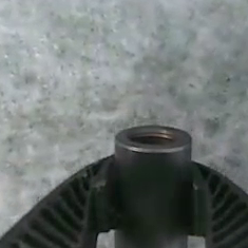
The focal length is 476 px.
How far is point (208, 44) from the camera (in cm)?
13.5
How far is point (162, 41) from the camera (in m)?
0.14
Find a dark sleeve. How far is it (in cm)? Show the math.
Location: (152, 202)
Edge pixels: (116, 206), (194, 204)
Span in pixels = √((194 − 116)² + (206 − 204)²) = 78 px
Physical span ≈ 2.0 cm
Depth = focal length × physical span ÷ span in pixels = 476 × 2.0 ÷ 78 = 12.2 cm
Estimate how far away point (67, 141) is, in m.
0.14
